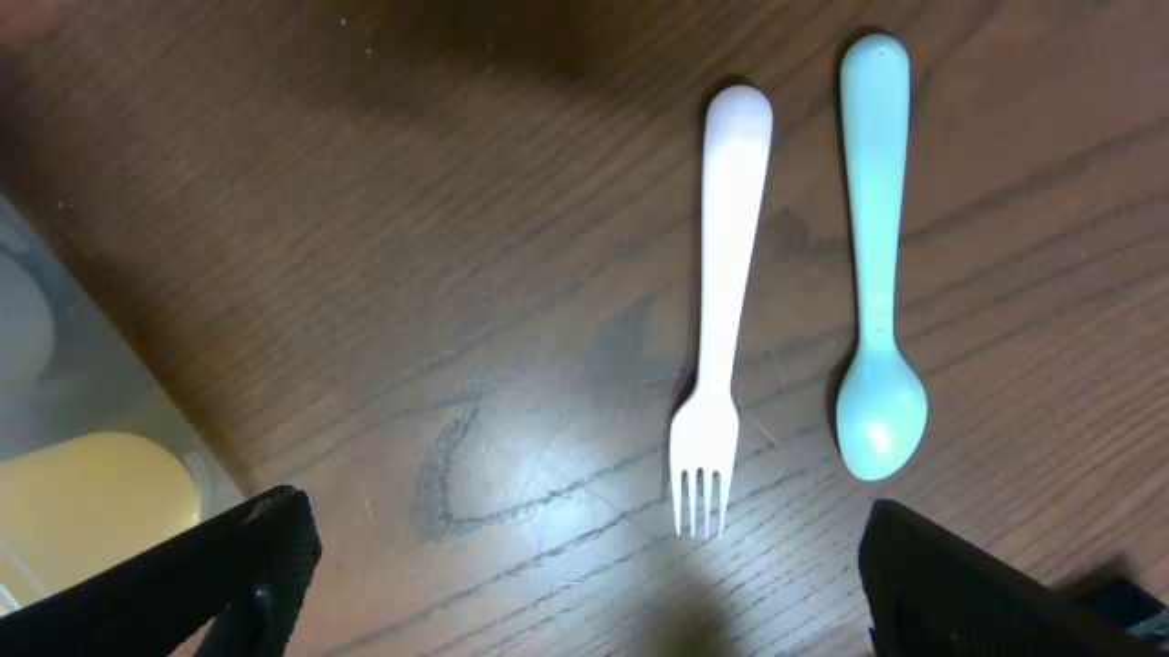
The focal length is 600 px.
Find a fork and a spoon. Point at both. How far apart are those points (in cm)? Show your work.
Fork: at (737, 143), depth ≈ 19.2 cm
Spoon: at (883, 407), depth ≈ 21.2 cm
Gap across the image ≈ 10.6 cm
Depth gap = 21.2 - 19.2 = 2.0 cm
Distance = √(gap across the image² + depth gap²) = √(10.6² + 2.0²) = 10.8 cm
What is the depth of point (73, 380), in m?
0.216
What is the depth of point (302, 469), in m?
0.227
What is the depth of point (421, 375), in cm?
21.8
